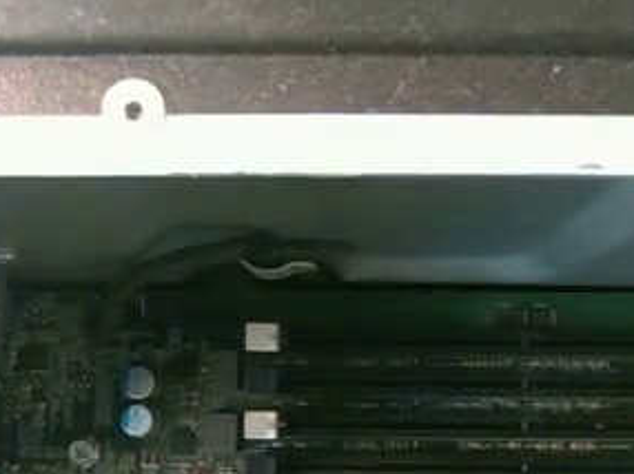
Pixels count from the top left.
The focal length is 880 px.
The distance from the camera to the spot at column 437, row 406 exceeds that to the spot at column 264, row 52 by 0.14 metres.
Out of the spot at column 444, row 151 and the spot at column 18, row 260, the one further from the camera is the spot at column 18, row 260.
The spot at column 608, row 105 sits 0.07 metres from the camera.
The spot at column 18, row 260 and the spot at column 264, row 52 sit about 0.13 metres from each other.
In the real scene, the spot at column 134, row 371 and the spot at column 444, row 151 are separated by 0.15 metres, point to point.
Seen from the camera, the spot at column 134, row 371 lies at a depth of 0.21 metres.
